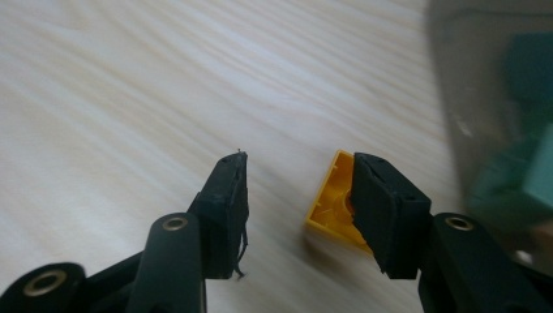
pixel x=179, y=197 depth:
13.0 cm.
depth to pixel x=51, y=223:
12.6 cm.
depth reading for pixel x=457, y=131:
14.0 cm.
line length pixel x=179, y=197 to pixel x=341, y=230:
7.4 cm.
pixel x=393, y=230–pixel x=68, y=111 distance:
16.1 cm.
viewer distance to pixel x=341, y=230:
10.0 cm.
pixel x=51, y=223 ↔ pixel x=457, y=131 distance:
19.6 cm.
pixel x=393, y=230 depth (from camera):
7.0 cm.
